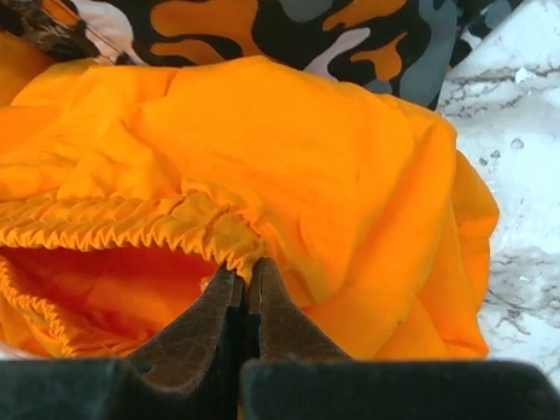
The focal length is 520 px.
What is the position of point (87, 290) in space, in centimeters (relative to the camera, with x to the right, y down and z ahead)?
(-6.7, 2.8, 18.1)

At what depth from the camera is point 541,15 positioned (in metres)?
0.277

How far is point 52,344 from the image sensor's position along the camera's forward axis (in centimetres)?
17.2

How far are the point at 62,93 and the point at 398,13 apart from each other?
0.151 m

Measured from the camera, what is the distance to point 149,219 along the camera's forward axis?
15.3 cm

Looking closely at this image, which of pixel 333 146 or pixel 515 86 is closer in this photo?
pixel 333 146

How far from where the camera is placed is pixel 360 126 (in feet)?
0.623

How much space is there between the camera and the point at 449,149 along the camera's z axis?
0.196 meters

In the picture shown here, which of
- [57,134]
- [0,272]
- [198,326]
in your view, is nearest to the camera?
[198,326]

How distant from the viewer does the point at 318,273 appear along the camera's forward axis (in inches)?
6.36

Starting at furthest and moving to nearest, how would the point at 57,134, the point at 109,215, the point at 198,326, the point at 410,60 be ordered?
1. the point at 410,60
2. the point at 57,134
3. the point at 109,215
4. the point at 198,326

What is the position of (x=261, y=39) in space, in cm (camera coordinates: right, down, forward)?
(-0.8, -7.5, 22.8)

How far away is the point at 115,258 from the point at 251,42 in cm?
11.2

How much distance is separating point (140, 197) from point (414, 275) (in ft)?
0.307

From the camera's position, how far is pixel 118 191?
0.562ft

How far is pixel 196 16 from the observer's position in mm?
208

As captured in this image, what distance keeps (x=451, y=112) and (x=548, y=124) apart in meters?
0.048

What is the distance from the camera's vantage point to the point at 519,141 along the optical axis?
0.272 metres

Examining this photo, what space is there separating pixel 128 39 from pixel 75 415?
0.205m

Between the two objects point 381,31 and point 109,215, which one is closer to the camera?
point 109,215

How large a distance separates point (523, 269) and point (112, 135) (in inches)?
8.10

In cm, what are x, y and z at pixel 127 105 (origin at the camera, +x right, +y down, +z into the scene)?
(-6.0, -4.1, 20.4)

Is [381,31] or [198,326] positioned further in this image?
[381,31]
